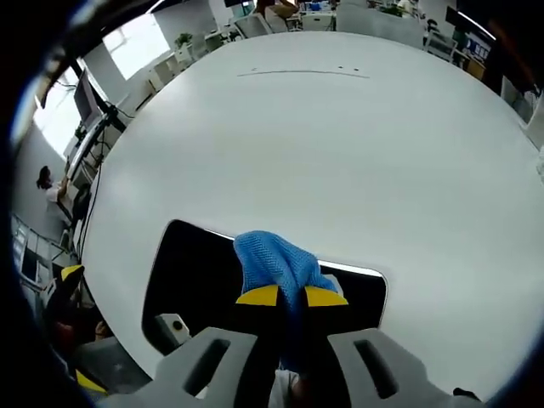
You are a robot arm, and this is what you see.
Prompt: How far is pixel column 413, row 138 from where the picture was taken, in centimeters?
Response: Somewhere near 17.4 centimeters.

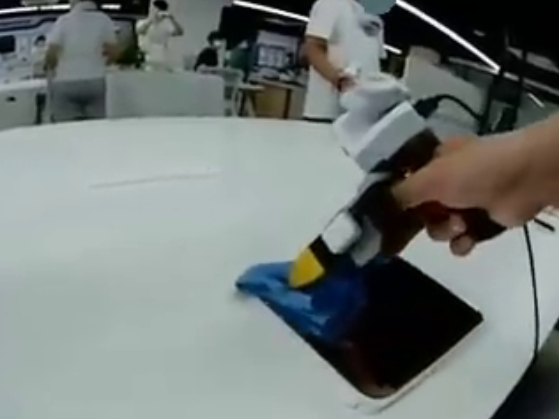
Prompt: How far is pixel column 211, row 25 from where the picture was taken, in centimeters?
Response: Somewhere near 455.7 centimeters.

